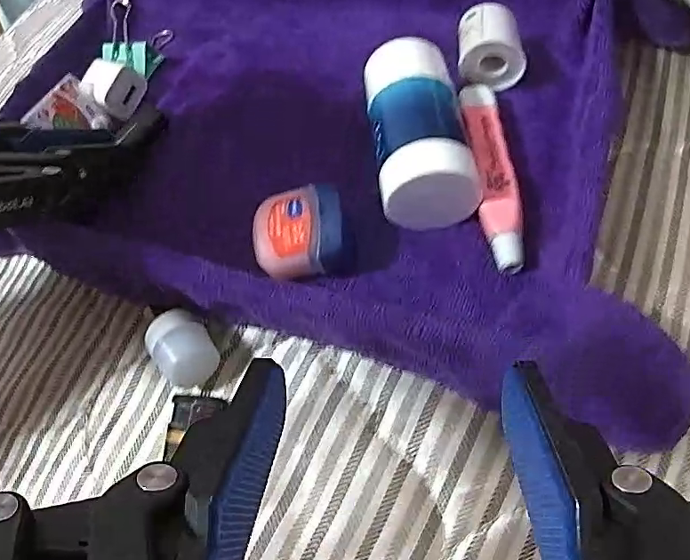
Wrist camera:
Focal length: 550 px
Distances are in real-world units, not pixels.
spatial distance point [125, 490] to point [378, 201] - 6 inches
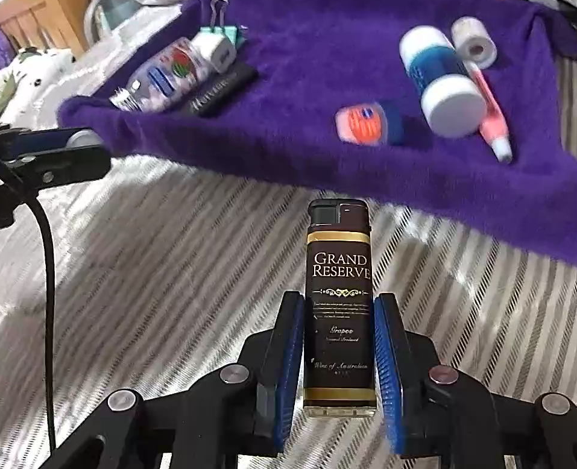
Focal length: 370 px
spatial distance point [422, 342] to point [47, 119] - 17 inches
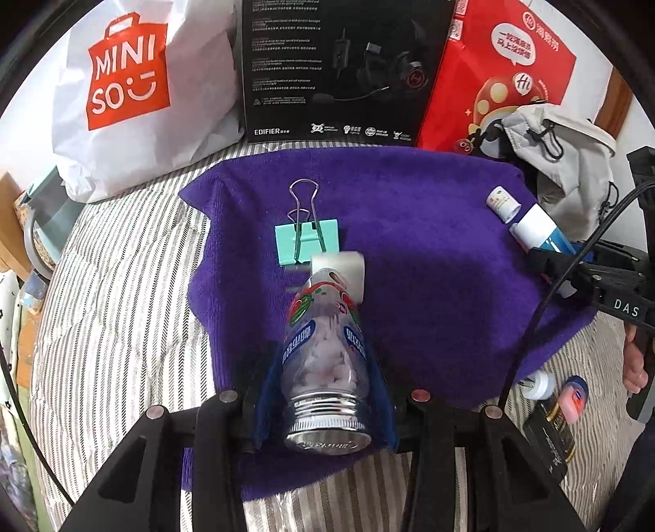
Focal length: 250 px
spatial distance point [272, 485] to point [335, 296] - 4 inches
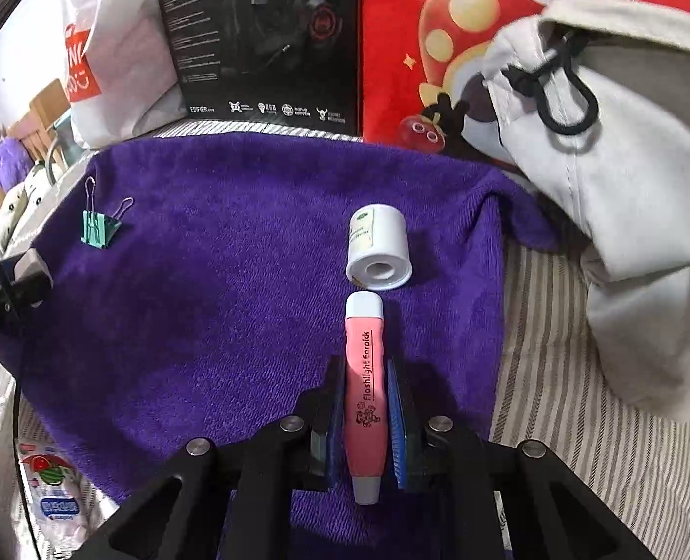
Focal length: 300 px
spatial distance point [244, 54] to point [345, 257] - 8 inches
